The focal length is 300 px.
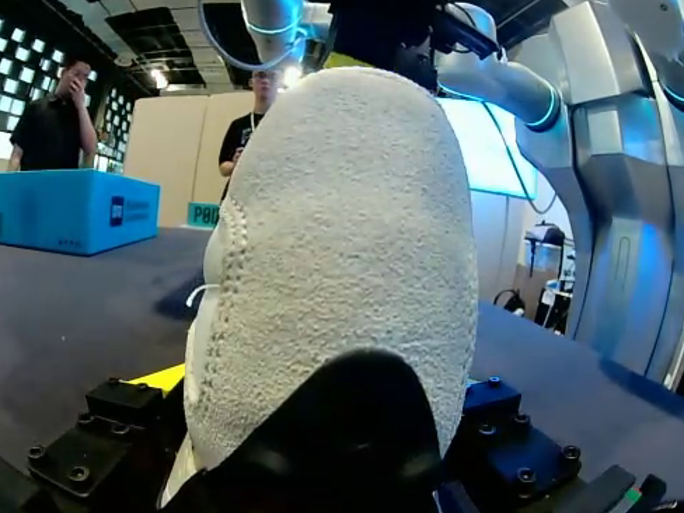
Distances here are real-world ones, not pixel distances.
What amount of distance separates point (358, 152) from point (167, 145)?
2789 millimetres

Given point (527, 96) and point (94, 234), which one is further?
point (527, 96)

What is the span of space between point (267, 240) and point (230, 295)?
0.049 ft

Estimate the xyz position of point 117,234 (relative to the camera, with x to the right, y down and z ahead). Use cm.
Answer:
(-42.1, -4.1, 44.1)

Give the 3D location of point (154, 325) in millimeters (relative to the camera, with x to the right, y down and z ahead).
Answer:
(-144, 55, 193)

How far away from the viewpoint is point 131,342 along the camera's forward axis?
15.8 cm

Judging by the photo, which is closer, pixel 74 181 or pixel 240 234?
pixel 240 234

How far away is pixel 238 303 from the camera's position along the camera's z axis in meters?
0.062

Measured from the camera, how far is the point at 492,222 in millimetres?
2537

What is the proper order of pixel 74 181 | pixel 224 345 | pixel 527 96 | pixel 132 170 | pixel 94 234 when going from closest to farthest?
pixel 224 345 < pixel 74 181 < pixel 94 234 < pixel 527 96 < pixel 132 170

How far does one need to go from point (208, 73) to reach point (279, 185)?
6230 mm

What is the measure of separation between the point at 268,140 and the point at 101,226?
0.492 m

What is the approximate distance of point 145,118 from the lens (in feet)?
6.929

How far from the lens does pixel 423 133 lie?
0.071 meters

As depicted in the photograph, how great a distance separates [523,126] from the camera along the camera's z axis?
578mm

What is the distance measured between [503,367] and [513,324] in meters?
0.149

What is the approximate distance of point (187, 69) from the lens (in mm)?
4476

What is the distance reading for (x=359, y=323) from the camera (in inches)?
2.42

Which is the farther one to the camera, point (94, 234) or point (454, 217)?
point (94, 234)

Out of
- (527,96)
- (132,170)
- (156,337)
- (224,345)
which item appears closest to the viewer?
(224,345)

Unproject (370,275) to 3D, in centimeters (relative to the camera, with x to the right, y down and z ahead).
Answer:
(0.6, 0.4, 6.4)

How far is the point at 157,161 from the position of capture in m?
2.178

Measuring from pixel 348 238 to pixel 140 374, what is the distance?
0.146m
